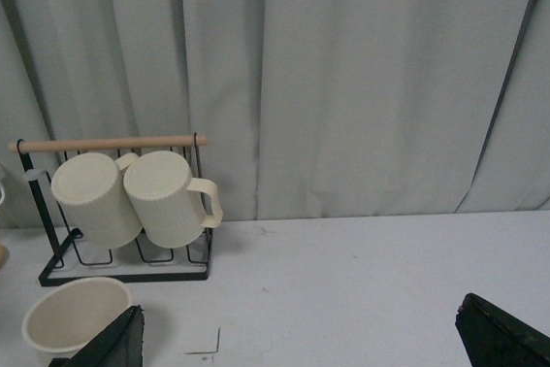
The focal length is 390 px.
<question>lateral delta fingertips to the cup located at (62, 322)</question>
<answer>Left 20.0 centimetres</answer>
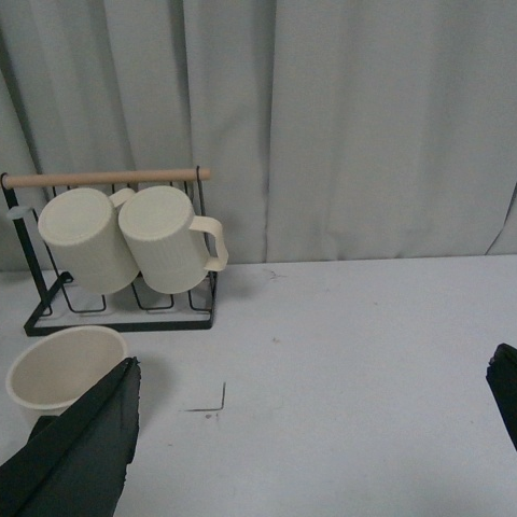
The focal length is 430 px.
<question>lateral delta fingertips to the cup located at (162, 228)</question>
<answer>Left 10.7 centimetres</answer>
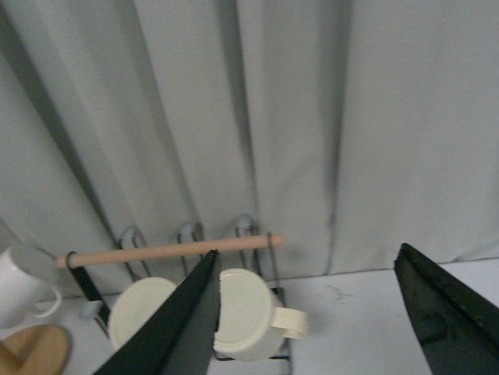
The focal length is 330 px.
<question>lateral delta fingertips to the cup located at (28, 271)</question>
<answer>Left 28.1 centimetres</answer>
